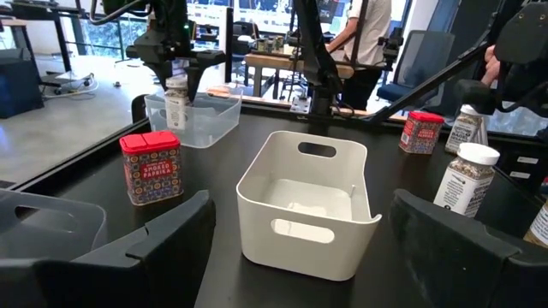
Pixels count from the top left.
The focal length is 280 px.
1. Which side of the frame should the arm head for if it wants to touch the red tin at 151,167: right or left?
Left.
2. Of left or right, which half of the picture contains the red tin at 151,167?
Left.
